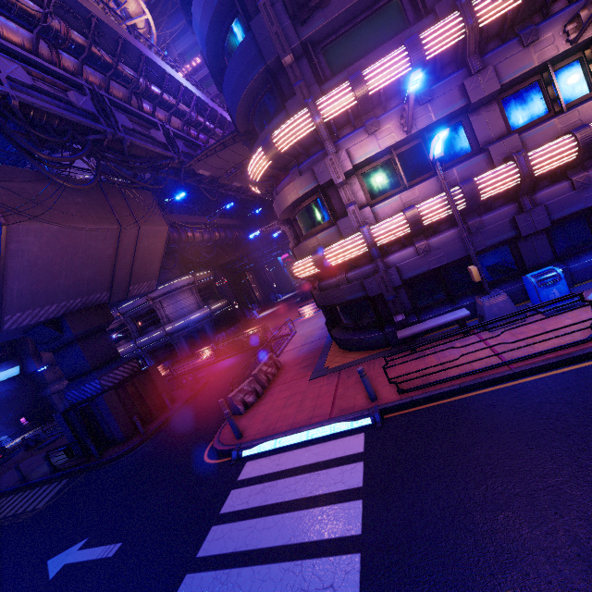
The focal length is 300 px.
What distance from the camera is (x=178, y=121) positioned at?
2156 centimetres

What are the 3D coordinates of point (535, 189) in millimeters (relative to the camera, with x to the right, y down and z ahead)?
(7889, -3525, 9766)

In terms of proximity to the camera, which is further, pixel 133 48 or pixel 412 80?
pixel 133 48

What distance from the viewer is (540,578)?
3676 millimetres

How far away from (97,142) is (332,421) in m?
16.6

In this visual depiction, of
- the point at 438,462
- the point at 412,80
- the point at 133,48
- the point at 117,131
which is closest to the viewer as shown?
the point at 438,462

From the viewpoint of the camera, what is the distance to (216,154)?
18000 millimetres

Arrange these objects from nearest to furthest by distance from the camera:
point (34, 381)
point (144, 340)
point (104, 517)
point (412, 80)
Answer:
point (412, 80) < point (104, 517) < point (144, 340) < point (34, 381)

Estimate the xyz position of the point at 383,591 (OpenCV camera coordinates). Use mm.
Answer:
(1263, 4271, 4277)

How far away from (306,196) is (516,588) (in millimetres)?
11682

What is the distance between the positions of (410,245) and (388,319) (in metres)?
3.07

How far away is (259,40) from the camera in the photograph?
10664 mm

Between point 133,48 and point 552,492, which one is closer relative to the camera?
point 552,492

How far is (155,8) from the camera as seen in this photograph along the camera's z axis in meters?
41.5

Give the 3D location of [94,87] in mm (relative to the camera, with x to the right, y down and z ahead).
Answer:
(-9585, -9937, 14102)

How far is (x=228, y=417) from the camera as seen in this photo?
10.1 meters

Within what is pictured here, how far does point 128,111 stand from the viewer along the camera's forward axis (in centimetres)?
1697

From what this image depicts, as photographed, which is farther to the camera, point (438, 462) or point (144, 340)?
point (144, 340)

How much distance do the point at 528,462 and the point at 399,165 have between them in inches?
373

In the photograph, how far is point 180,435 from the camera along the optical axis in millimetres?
13508

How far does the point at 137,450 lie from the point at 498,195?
18.4 m

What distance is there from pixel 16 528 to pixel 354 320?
16145 millimetres

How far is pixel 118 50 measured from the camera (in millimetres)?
14812
